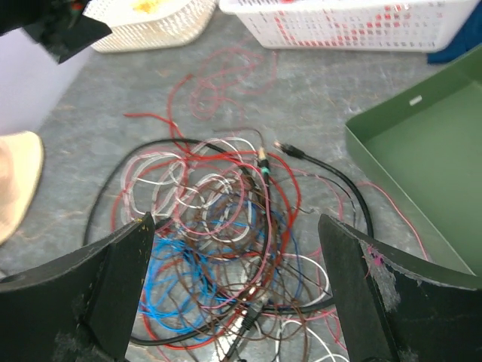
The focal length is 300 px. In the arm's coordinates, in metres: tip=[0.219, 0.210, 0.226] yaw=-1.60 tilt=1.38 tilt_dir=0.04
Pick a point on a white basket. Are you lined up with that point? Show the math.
White basket: at (416, 26)
Spot straight below the gripper: (299, 286)
Gap right in the picture ≈ 0.180 m
Gap up in the picture ≈ 0.277 m
Picture right, in the arm's axes = (cos(yaw), sin(yaw)) = (cos(-1.60), sin(-1.60)) = (-0.029, -1.000)
Picture up, in the arm's axes = (-sin(yaw), cos(yaw)) = (1.000, -0.029)
Move = gap right * picture right + gap up * picture up = 0.180 * (-0.029, -1.000) + 0.277 * (1.000, -0.029) = (0.272, -0.188) m
Target = tip + move = (0.219, 0.210) + (0.272, -0.188) = (0.491, 0.022) m
Distance to move = sqrt(0.272^2 + (-0.188)^2) = 0.331 m
Lined up (within 0.02 m)? 0.331 >= 0.02, so no
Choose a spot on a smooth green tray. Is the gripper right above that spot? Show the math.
Smooth green tray: at (416, 143)
Spot straight below the gripper: (299, 286)
Gap right in the picture ≈ 0.158 m
Gap up in the picture ≈ 0.155 m
Picture right, in the arm's axes = (cos(yaw), sin(yaw)) = (cos(-1.60), sin(-1.60)) = (-0.029, -1.000)
Picture up, in the arm's axes = (-sin(yaw), cos(yaw)) = (1.000, -0.029)
Move = gap right * picture right + gap up * picture up = 0.158 * (-0.029, -1.000) + 0.155 * (1.000, -0.029) = (0.150, -0.162) m
Target = tip + move = (0.219, 0.210) + (0.150, -0.162) = (0.369, 0.048) m
Distance to move = sqrt(0.150^2 + (-0.162)^2) = 0.221 m
Lined up (within 0.02 m)? 0.221 >= 0.02, so no
